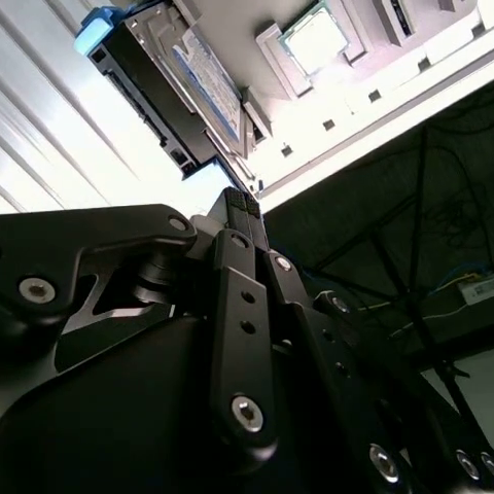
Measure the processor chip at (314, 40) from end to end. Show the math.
True span ≈ 3.4 cm
Opposite edges: (301, 21), (329, 62)
Span in the image = √((329 - 301)² + (62 - 21)²) = 50 px
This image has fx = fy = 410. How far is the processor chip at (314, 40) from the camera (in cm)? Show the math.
Distance from the camera = focal length × true span / span in the image = 410 × 3.4 / 50 = 27.9 cm
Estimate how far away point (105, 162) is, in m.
0.363
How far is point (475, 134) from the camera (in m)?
1.150
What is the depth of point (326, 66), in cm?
29.8
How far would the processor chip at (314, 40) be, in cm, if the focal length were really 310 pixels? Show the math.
Distance from the camera = focal length × true span / span in the image = 310 × 3.4 / 50 = 21.1 cm
